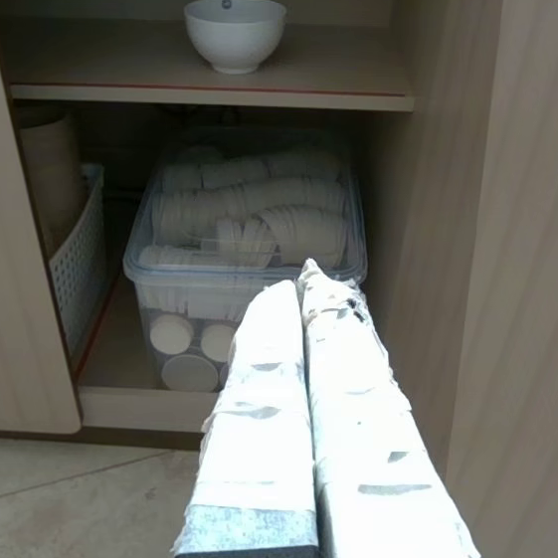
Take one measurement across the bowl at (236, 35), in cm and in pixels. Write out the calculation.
Physical span ≈ 10.3 cm
Endpoints: (189, 35), (281, 35)
Span in the image = 281 - 189 = 92 px
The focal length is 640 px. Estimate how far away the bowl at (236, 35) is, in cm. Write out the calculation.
Depth = focal length × physical span / span in the image = 640 × 10.3 / 92 = 71.7 cm
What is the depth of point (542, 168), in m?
0.395
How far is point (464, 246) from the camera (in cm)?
51.6
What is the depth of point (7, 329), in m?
0.798
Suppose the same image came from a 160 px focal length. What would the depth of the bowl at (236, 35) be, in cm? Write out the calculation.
Depth = focal length × physical span / span in the image = 160 × 10.3 / 92 = 17.9 cm
